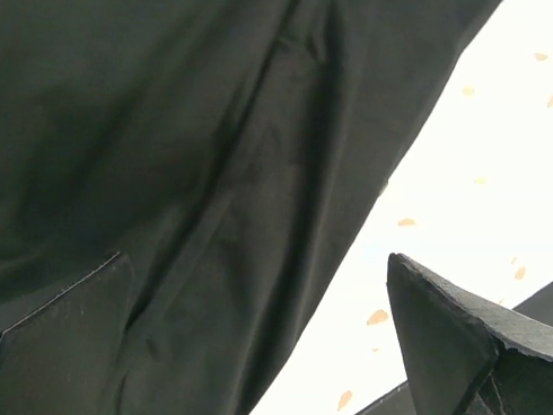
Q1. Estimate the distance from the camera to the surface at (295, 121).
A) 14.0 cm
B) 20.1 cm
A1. B

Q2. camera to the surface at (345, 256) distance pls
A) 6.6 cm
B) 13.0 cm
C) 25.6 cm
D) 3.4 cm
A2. C

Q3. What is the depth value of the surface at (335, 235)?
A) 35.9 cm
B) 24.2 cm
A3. B

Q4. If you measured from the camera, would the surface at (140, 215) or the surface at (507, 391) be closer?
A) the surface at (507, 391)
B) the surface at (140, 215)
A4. A

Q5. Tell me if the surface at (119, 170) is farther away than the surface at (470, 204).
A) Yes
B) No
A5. B

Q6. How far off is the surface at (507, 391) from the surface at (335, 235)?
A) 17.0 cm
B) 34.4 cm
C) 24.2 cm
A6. A

